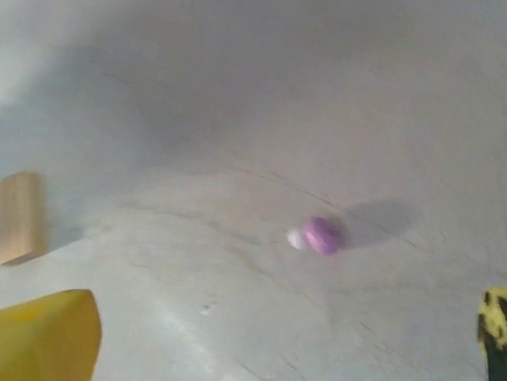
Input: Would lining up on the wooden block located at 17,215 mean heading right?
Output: no
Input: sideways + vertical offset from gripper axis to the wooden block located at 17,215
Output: 18.1 centimeters left and 10.7 centimeters down
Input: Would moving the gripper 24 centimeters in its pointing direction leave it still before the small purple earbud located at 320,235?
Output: no
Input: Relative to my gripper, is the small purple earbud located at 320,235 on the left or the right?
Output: right
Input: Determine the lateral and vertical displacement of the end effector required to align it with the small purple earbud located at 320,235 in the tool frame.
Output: 1.8 centimeters right and 7.5 centimeters down
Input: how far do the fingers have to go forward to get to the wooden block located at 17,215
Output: 18.2 centimeters
